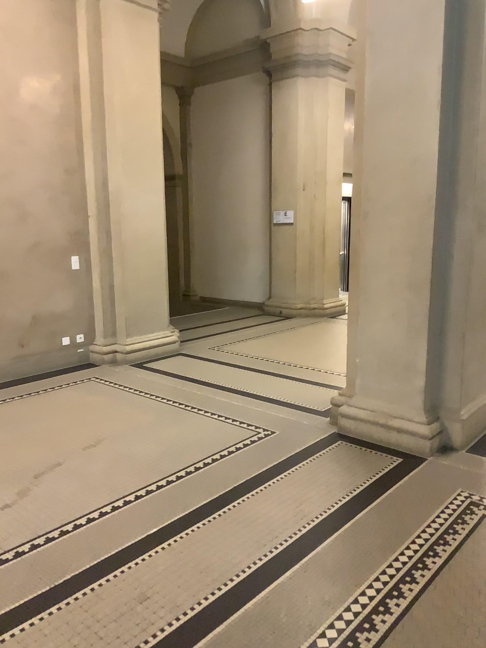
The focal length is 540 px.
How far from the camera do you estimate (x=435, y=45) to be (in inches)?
131

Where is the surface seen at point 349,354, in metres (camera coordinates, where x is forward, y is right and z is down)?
(3.98, 0.80, 0.28)

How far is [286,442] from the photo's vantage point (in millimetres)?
3869

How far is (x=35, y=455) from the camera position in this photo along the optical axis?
144 inches

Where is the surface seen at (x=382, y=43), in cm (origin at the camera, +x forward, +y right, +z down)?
(358, 94, -183)

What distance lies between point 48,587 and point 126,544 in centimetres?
42

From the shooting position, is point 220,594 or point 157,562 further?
point 157,562

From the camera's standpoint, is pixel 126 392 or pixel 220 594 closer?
pixel 220 594

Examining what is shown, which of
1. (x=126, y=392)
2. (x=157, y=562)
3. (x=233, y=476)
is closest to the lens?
(x=157, y=562)

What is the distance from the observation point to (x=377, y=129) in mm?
3660

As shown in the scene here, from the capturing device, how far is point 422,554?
251cm

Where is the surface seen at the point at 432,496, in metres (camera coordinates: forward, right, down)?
(3.06, 1.09, 1.02)

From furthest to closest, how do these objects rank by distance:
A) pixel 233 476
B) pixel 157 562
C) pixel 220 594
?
pixel 233 476
pixel 157 562
pixel 220 594

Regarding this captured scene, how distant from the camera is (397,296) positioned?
12.2 ft

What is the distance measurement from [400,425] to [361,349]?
0.60 metres

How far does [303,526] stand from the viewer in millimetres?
2756

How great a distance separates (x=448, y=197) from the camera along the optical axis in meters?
3.58

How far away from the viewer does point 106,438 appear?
3961mm

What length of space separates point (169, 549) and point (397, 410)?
1957 millimetres

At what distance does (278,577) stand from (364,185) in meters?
2.61

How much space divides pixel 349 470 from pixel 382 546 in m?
0.81

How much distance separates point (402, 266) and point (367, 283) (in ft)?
0.96

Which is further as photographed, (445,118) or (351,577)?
(445,118)
